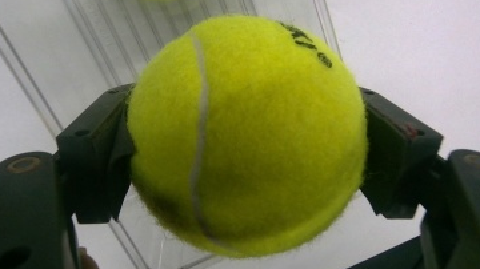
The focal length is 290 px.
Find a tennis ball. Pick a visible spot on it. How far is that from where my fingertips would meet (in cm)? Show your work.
Where the fingertips would meet: at (238, 108), depth ≈ 10.8 cm
Tennis ball: at (247, 121), depth ≈ 6.6 cm
Ahead = object depth − fingertip depth = 6.6 − 10.8 = -4.2 cm
Right of the fingertips ≈ 0.0 cm
Down from the fingertips ≈ 0.5 cm
Total distance = √(ahead² + right² + down²) = √((-4.2)² + 0.0² + 0.5²) = 4.2 cm
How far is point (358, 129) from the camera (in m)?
0.074
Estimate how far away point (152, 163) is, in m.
0.073
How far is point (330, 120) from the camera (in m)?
0.068
